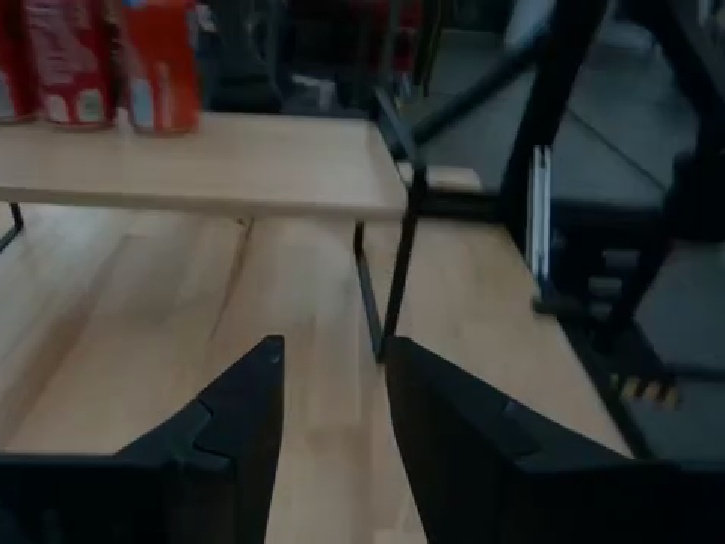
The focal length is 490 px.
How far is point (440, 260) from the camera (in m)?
0.573
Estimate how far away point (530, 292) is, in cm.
52.9
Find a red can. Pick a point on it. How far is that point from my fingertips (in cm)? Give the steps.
Where the fingertips would meet: pixel (340, 362), depth ≈ 11.0 cm
Red can: pixel (156, 95), depth ≈ 41.0 cm
Forward = object depth − fingertip depth = 41.0 − 11.0 = 30.0 cm
Right of the fingertips ≈ -12.7 cm
Down from the fingertips ≈ -17.1 cm
Straight-line distance = √(forward² + right² + down²) = √(30.0² + (-12.7)² + (-17.1)²) = 36.8 cm
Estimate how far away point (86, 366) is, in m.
0.397
